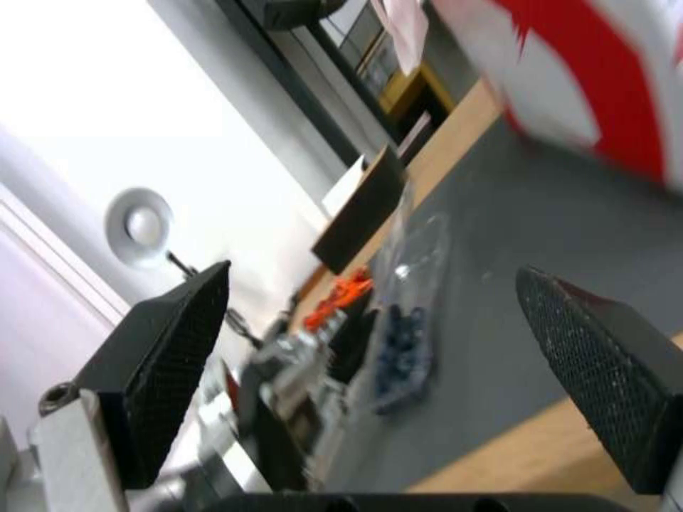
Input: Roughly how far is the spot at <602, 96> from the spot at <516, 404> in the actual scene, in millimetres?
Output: 151
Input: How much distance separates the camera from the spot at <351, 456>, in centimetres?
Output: 35.4
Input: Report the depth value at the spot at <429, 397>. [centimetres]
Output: 30.2
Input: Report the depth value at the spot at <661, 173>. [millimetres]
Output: 203
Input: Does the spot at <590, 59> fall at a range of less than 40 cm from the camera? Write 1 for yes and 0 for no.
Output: 1
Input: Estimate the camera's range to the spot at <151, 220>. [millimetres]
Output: 706
